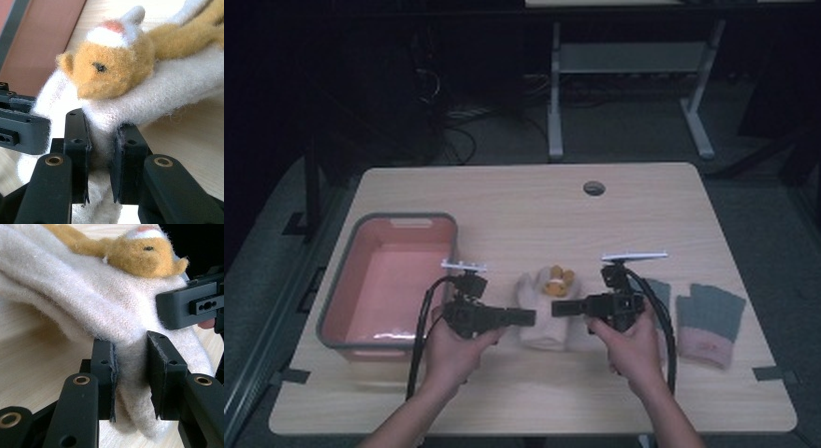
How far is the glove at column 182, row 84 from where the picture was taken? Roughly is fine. about 10 cm
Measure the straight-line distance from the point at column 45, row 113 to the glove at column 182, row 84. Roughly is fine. about 7 cm
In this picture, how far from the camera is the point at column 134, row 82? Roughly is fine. about 10 cm
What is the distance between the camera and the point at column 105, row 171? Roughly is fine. about 9 cm
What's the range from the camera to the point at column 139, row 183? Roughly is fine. about 8 cm
